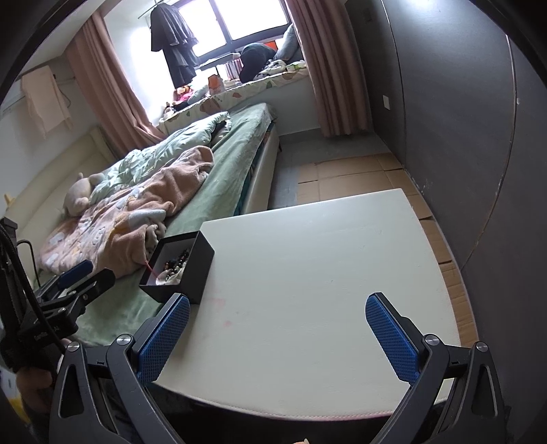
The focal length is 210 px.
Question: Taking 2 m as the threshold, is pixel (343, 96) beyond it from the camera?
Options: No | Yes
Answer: No

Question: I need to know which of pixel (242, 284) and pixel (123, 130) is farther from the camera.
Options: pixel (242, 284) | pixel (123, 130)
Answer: pixel (123, 130)

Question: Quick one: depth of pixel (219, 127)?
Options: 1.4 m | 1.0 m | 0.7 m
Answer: 1.0 m

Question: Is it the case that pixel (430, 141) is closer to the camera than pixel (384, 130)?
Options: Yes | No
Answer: Yes

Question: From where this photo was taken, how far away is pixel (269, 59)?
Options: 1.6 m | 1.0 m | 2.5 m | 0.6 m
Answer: 1.6 m

